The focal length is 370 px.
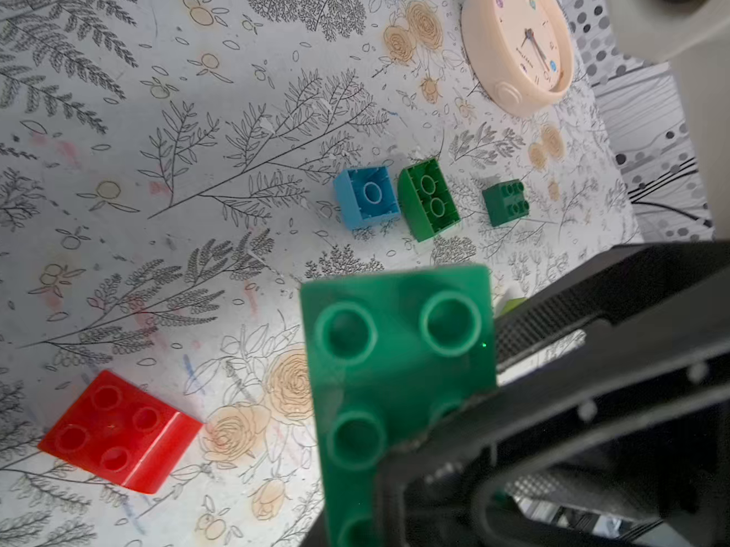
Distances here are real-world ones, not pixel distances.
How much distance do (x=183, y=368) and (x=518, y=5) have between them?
393 millimetres

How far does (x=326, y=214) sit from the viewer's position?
0.24 metres

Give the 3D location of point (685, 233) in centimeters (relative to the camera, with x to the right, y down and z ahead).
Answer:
(47.1, -5.6, 49.3)

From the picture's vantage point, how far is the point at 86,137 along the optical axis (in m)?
0.19

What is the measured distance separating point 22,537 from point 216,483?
2.64 inches

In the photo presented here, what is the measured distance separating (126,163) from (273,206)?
69 mm

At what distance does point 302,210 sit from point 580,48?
52.5 centimetres

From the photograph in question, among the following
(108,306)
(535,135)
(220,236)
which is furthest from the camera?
(535,135)

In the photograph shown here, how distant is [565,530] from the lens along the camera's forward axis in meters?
0.06

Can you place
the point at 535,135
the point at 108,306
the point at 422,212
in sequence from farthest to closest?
the point at 535,135 → the point at 422,212 → the point at 108,306

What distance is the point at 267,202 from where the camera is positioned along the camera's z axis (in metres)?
0.23

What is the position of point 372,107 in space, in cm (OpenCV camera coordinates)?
(0.8, -11.2, 27.9)

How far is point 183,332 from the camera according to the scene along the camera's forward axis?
0.20m

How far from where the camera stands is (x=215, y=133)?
221mm

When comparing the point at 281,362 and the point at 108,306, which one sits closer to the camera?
the point at 108,306

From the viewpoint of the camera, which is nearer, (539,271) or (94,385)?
(94,385)

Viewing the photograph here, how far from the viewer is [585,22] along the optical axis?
50.7 centimetres

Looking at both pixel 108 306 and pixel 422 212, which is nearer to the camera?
pixel 108 306

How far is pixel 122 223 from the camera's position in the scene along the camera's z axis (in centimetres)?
19.3

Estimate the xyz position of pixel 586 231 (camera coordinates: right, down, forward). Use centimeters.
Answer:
(25.8, -4.5, 40.6)

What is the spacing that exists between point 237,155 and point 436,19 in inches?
8.84

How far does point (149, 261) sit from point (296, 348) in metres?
0.08

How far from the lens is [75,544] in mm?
164
